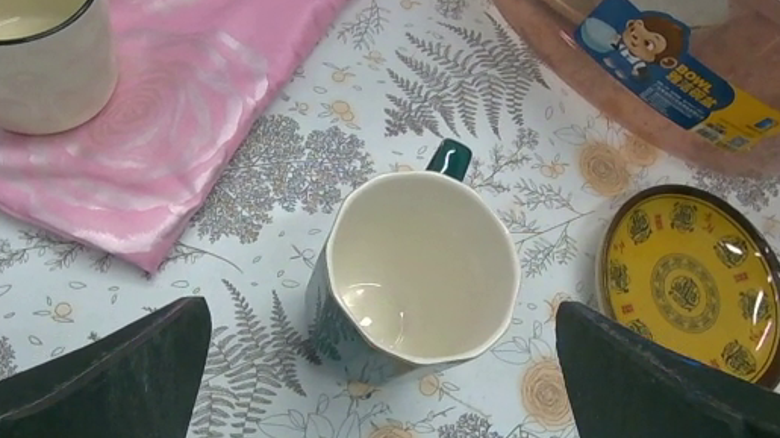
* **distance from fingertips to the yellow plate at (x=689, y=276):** 13 inches
